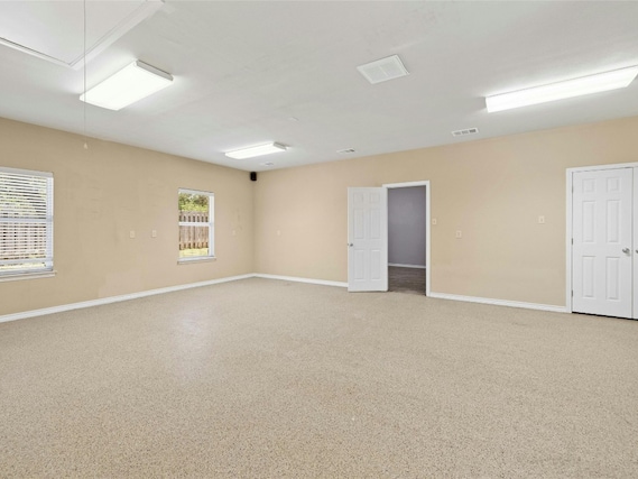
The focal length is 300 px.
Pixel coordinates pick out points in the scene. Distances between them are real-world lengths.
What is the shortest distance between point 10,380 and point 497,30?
4.70m

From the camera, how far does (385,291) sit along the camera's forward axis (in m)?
5.98

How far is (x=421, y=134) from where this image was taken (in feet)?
15.6

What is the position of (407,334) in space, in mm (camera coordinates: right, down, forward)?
(1028, 1115, 3529)

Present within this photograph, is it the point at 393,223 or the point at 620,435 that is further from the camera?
the point at 393,223

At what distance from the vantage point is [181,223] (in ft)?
20.0

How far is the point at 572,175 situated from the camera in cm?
447

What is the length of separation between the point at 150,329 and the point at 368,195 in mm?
4380

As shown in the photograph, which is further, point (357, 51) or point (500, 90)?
point (500, 90)

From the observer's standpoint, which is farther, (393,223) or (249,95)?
(393,223)

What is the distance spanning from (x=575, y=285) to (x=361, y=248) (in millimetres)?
3319

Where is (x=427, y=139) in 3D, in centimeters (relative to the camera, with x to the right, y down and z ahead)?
(181, -167, 507)

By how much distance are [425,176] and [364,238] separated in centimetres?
162

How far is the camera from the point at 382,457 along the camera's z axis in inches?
63.8

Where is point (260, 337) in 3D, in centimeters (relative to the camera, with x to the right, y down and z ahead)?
(-67, 112, 340)

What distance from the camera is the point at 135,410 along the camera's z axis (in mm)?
1995

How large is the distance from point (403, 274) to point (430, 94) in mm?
5638

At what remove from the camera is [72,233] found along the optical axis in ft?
14.7

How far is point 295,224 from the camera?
7129 millimetres

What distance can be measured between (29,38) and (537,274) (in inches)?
250

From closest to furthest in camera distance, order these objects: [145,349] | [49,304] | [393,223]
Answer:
[145,349]
[49,304]
[393,223]

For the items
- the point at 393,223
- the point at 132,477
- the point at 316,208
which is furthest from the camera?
the point at 393,223

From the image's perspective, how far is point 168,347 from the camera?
10.1 feet
